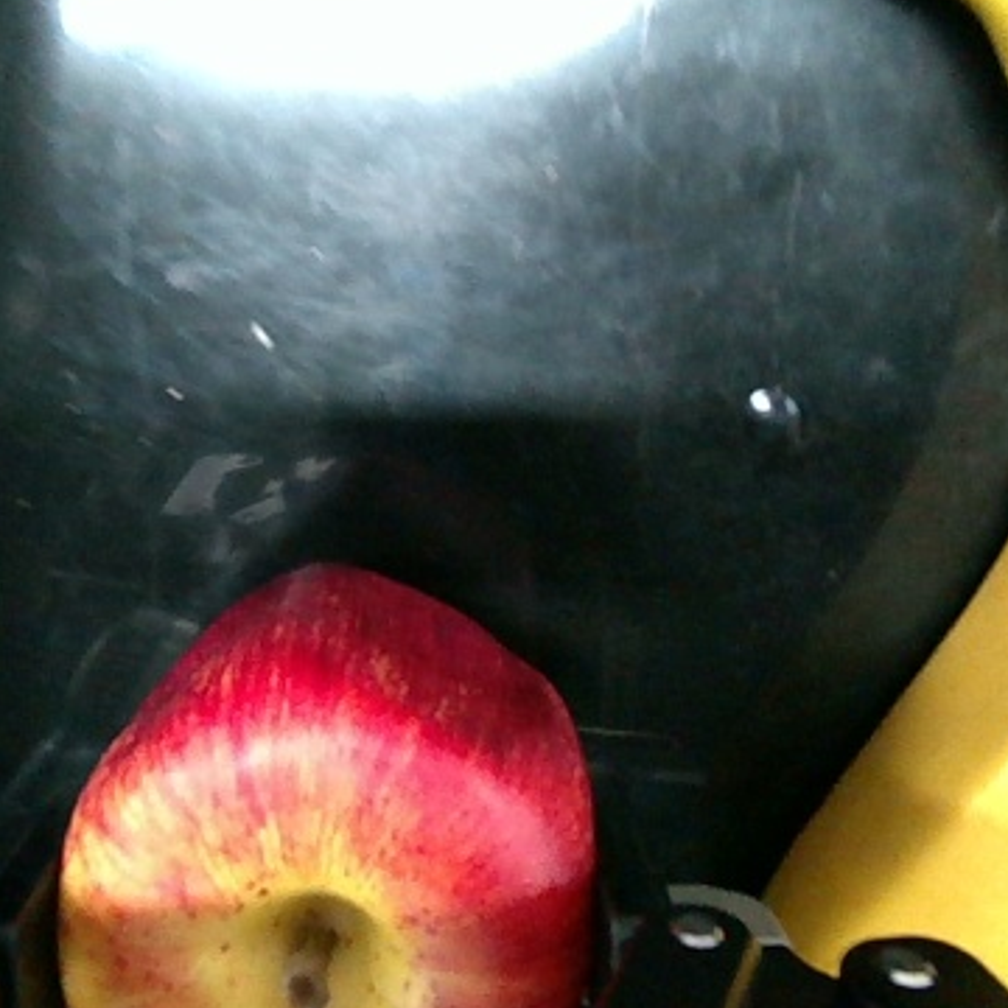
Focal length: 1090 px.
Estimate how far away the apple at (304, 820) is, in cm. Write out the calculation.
True size: about 6.1 cm
Edges: (74, 820), (592, 820)
Apparent size = 592 - 74 = 518 px
Distance from the camera = focal length * true size / apparent size = 1090 * 6.1 / 518 = 12.8 cm
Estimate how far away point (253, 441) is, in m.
0.18
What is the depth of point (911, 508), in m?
0.18
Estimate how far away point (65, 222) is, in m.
0.17
